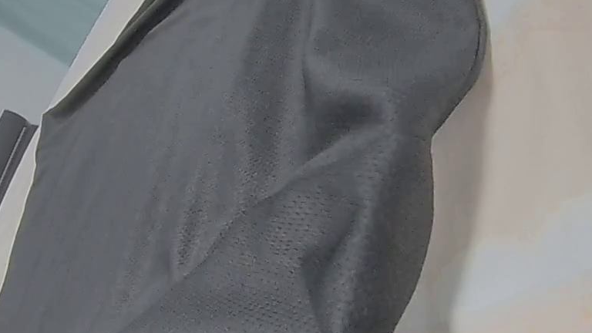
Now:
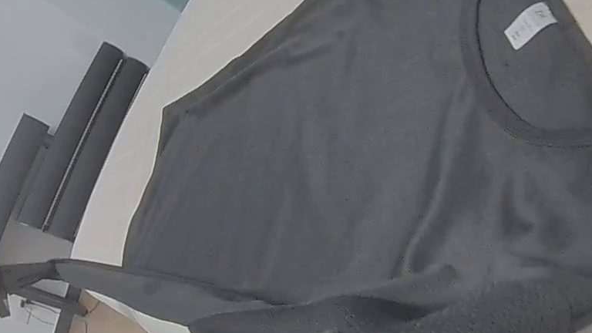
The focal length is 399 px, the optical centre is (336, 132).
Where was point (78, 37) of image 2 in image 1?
out of view
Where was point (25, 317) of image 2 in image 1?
out of view
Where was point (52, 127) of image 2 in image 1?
out of view
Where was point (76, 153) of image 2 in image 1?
out of view
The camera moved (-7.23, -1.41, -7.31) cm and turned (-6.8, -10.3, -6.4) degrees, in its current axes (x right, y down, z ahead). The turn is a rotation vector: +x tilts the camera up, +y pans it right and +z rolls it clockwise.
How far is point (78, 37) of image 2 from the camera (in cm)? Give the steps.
Match in image 1: out of view, so can't triangulate
Depth: about 213.0 cm
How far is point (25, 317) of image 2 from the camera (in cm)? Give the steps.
Match in image 1: out of view, so can't triangulate
Depth: about 184.9 cm
